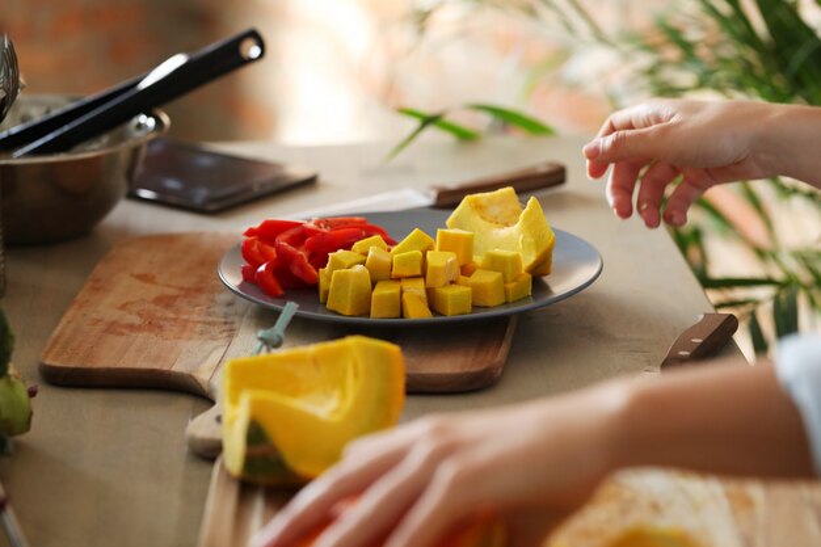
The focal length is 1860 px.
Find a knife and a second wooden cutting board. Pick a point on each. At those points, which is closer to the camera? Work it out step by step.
Knife: at (447, 193), depth ≈ 151.7 cm
Second wooden cutting board: at (213, 327), depth ≈ 126.4 cm
Comparison: 126.4 < 151.7
Closer to the camera: second wooden cutting board
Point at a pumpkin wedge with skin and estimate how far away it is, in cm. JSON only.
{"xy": [307, 405], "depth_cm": 103.0}
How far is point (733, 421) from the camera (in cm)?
89.3
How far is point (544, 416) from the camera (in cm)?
89.3
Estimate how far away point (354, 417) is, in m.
1.013
